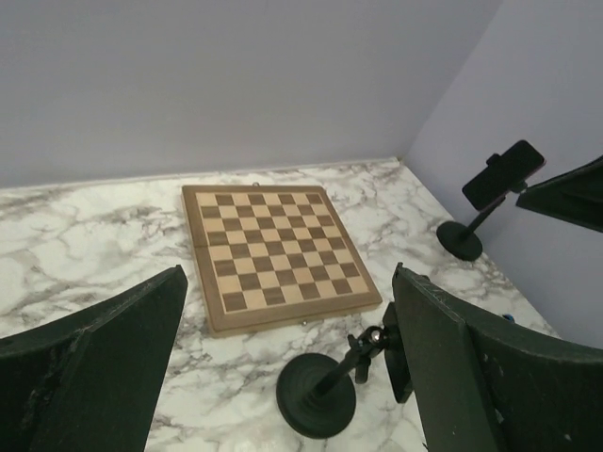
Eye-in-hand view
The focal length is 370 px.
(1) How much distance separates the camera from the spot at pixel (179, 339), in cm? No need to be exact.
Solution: 49 centimetres.
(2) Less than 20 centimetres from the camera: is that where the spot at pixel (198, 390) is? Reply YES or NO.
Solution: NO
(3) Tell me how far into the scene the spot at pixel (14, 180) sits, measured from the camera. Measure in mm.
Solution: The camera is 564 millimetres from the spot at pixel (14, 180).
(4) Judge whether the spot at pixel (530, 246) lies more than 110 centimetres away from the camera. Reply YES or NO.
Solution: NO
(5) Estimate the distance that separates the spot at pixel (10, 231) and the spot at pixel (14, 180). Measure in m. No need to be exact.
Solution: Approximately 0.10 metres.
